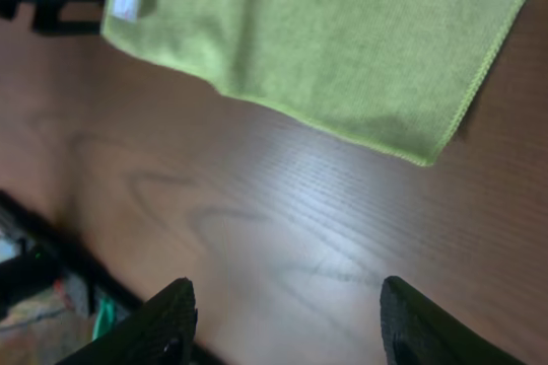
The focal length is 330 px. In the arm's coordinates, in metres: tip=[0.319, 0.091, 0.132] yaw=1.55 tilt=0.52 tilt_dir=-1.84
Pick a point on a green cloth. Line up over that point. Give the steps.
Green cloth: pixel (366, 66)
Where the gripper would land: (392, 176)
Error right in the picture ≈ -0.022 m
Error up in the picture ≈ 0.069 m
Picture right, in the arm's axes = (cos(yaw), sin(yaw)) = (cos(1.55), sin(1.55)) = (0.021, 1.000)
Picture up, in the arm's axes = (-sin(yaw), cos(yaw)) = (-1.000, 0.021)
Move = error right × picture right + error up × picture up = -0.022 × (0.021, 1.000) + 0.069 × (-1.000, 0.021) = (-0.069, -0.021) m
Target = tip + move = (0.319, 0.091) + (-0.069, -0.021) = (0.250, 0.070) m
Length of the move = √((-0.069)² + (-0.021)²) = 0.072 m
Already lined up (within 0.02 m)? 0.072 ≥ 0.02, so no
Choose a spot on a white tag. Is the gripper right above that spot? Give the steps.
White tag: pixel (128, 14)
Where the gripper would land: (392, 176)
Error right in the picture ≈ -0.225 m
Error up in the picture ≈ 0.112 m
Picture right, in the arm's axes = (cos(yaw), sin(yaw)) = (cos(1.55), sin(1.55)) = (0.021, 1.000)
Picture up, in the arm's axes = (-sin(yaw), cos(yaw)) = (-1.000, 0.021)
Move = error right × picture right + error up × picture up = -0.225 × (0.021, 1.000) + 0.112 × (-1.000, 0.021) = (-0.117, -0.223) m
Target = tip + move = (0.319, 0.091) + (-0.117, -0.223) = (0.202, -0.132) m
Length of the move = √((-0.117)² + (-0.223)²) = 0.252 m
Lined up (within 0.02 m)? 0.252 ≥ 0.02, so no
